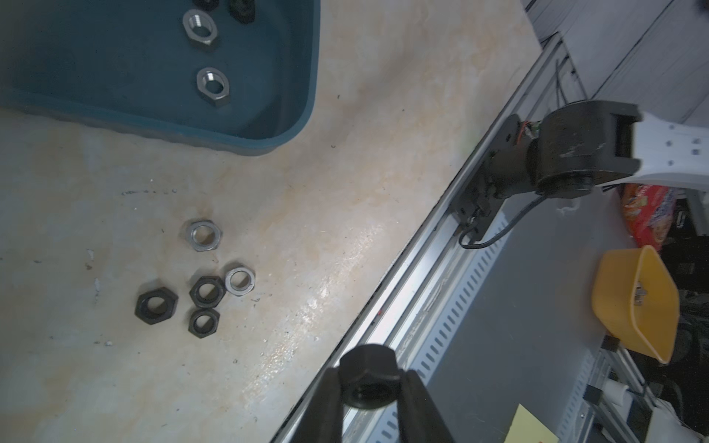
(1) The black nut seen at 366,368 closer than 10 centimetres to the lens?
Solution: Yes
(2) ok so the spot at 637,177 and the red packet seen at 648,214, which one is further away from the camera in this shot
Solution: The red packet seen at 648,214
(3) In terms of distance to the camera, which is greater: the spot at 342,277 or the spot at 154,260?
Solution: The spot at 342,277
